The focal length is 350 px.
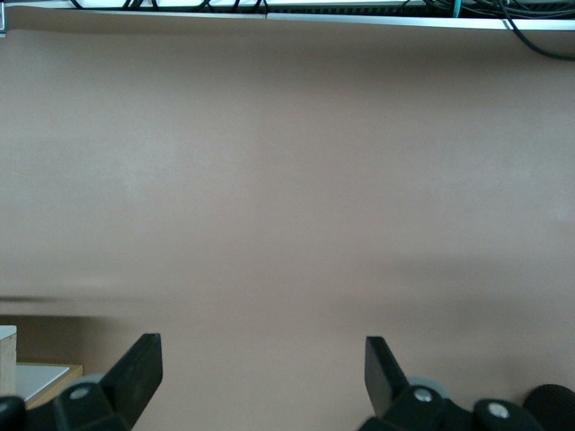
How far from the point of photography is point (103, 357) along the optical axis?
0.554m

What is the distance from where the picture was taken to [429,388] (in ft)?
0.349

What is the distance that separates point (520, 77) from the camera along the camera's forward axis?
0.520m

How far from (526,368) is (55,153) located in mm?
813

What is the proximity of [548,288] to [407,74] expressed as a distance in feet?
1.302

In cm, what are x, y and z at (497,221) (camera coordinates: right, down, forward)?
(32.0, 0.7, 53.2)

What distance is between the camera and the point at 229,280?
544 millimetres

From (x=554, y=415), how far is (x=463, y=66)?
0.539 m

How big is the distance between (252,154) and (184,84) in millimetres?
149

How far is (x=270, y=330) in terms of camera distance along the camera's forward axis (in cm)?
54.7

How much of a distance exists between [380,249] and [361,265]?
3.8cm

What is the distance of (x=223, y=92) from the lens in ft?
1.738

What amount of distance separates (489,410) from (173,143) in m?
0.525

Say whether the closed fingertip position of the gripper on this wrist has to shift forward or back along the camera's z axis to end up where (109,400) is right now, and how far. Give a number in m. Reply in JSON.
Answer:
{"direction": "back", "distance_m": 0.054}

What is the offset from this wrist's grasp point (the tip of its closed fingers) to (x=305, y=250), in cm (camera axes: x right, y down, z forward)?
(3.4, -0.8, 37.6)

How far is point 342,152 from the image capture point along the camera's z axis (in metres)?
0.531

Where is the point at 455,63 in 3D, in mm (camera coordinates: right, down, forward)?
(251, -233, 521)

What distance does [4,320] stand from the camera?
0.553 meters

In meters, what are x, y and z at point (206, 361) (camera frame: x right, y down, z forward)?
(-0.133, 0.230, 0.551)

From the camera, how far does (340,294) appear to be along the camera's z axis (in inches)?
21.34

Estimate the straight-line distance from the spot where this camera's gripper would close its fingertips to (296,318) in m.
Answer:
0.395

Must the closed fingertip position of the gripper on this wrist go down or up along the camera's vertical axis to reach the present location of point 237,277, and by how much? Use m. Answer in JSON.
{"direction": "down", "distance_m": 0.036}
